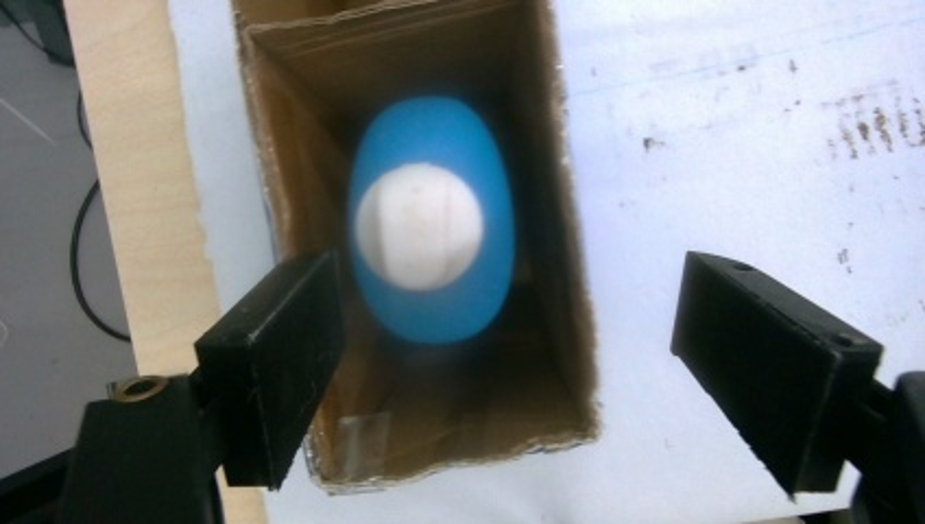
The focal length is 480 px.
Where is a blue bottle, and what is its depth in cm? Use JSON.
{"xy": [430, 223], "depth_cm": 12.3}
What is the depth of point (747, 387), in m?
0.084
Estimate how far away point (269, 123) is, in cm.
15.7
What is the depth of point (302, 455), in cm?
32.7
